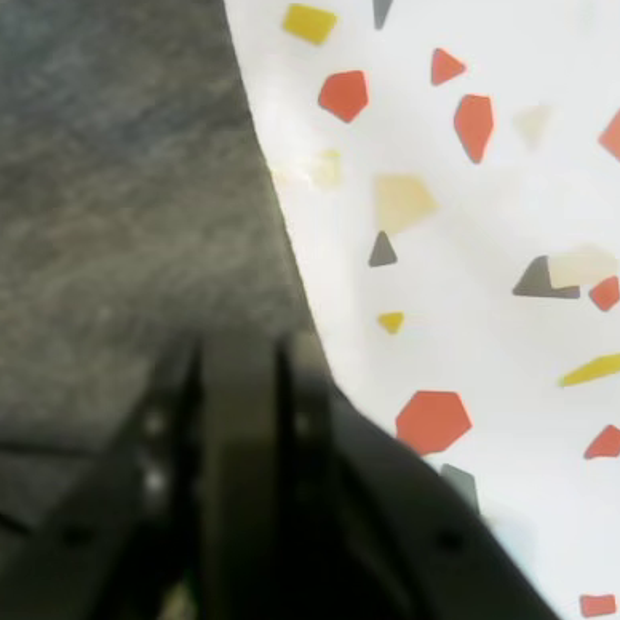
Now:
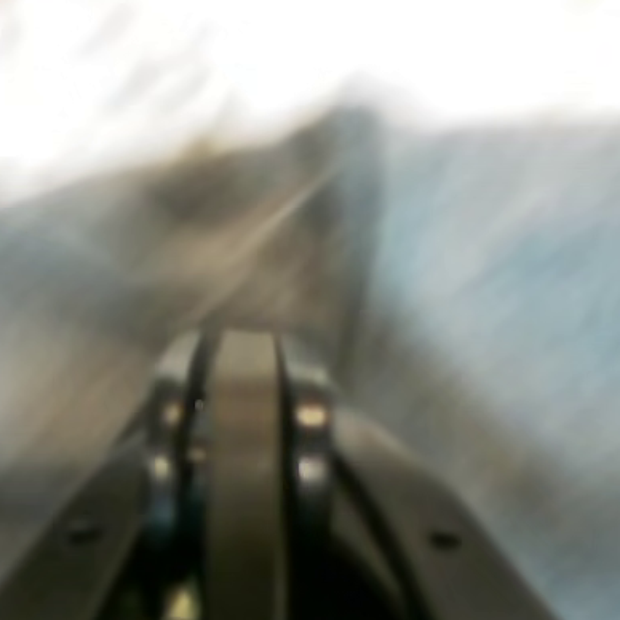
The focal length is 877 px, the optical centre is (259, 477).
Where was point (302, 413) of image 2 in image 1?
moved
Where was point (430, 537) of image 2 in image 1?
on the gripper
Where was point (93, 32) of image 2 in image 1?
out of view
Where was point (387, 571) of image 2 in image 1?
on the gripper
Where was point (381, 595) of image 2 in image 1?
on the gripper
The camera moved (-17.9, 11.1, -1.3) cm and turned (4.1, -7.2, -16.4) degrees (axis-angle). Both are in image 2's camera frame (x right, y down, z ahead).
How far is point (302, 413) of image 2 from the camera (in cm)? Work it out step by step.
In image 1: it moved, so can't triangulate
Estimated depth ≈ 10.1 cm
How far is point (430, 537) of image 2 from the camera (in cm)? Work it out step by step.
In image 1: it moves with the camera, so can't triangulate
Estimated depth ≈ 8.5 cm
